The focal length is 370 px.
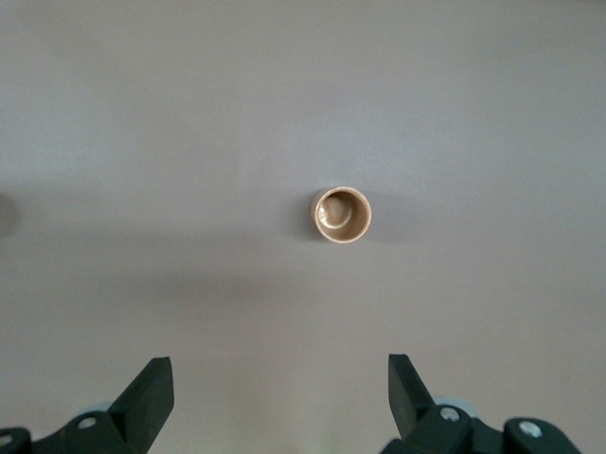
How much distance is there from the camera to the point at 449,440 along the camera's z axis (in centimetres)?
9.4

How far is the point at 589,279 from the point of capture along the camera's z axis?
2.203 ft

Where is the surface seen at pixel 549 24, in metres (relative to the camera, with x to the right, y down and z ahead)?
(0.412, -0.345, 0.612)

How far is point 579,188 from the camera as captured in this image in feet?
2.130

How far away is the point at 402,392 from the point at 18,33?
79.5 centimetres

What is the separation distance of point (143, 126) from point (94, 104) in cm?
9.0

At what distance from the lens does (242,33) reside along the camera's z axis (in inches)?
23.95

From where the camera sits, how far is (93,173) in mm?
635

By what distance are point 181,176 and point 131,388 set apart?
544mm

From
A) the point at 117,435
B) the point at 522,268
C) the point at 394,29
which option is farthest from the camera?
the point at 522,268

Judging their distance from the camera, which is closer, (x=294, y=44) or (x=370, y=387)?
(x=294, y=44)

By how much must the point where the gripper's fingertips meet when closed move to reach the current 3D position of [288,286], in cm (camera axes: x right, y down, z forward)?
(-2.0, 4.5, 50.3)

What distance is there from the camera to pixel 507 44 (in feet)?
2.020

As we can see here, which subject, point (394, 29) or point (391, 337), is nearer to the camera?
point (394, 29)

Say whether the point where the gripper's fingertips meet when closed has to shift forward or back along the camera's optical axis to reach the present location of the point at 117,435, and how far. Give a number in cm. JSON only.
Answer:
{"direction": "back", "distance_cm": 6.2}

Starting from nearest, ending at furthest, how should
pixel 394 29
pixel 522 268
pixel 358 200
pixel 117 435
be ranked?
pixel 117 435
pixel 358 200
pixel 394 29
pixel 522 268

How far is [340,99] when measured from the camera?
62.4 centimetres

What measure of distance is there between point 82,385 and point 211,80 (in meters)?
0.611

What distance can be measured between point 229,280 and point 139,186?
0.228 m

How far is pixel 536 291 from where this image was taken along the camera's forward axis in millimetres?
674

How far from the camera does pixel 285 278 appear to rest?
2.181ft

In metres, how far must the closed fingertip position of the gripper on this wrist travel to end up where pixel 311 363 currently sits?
0.558

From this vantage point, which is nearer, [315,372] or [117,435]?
[117,435]

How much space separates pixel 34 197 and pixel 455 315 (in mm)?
787

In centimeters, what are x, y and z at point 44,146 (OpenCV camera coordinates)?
(-45.0, -14.3, 62.8)

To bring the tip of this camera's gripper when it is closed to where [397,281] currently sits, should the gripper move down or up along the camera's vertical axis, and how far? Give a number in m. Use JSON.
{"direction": "down", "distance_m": 0.037}

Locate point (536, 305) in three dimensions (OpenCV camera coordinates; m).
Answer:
(0.431, 0.143, 0.677)
